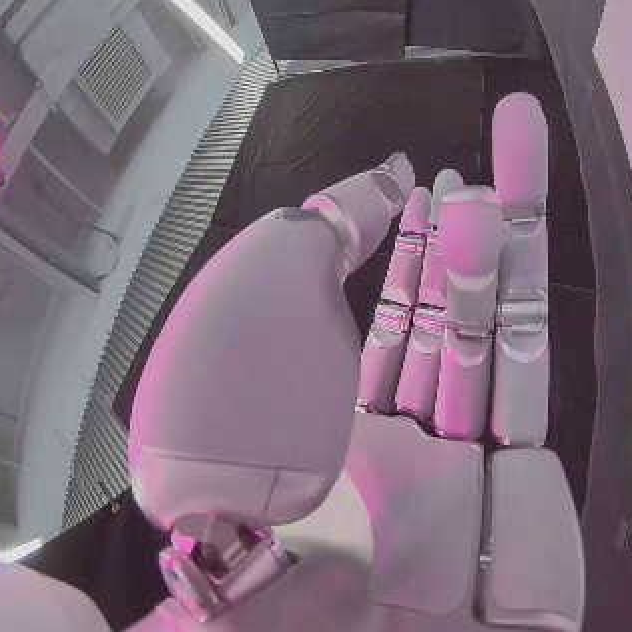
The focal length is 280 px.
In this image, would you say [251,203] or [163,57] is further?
[163,57]

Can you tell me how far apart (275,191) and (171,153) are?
102.6cm

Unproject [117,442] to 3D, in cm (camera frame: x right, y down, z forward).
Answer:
(-93.3, 51.1, 108.4)

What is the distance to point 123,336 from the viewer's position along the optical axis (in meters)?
1.266

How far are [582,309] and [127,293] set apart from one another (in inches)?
77.25

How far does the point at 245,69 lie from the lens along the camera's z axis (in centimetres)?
155.1

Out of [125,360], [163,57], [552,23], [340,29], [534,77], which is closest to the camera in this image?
[552,23]

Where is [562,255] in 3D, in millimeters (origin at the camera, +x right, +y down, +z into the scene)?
(691, -105, 563)

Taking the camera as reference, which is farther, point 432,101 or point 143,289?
point 143,289

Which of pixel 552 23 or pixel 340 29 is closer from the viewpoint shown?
pixel 552 23

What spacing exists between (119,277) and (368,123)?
154.4 cm

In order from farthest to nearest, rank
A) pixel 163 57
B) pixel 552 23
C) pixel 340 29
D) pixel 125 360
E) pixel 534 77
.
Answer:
pixel 163 57, pixel 125 360, pixel 340 29, pixel 534 77, pixel 552 23

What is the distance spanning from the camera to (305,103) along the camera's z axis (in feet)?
3.637

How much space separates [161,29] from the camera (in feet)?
4.741

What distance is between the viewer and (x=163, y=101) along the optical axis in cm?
166.7

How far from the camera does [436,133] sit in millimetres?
789

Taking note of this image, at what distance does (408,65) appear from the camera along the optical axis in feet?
2.994

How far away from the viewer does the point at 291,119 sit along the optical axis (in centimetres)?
111.9

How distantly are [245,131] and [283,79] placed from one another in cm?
31.7

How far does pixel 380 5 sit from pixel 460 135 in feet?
1.707

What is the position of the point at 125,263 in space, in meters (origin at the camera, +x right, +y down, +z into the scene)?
(-1.160, -0.206, 1.428)

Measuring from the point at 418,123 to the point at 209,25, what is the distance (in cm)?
142.7

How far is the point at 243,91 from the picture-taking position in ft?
4.784
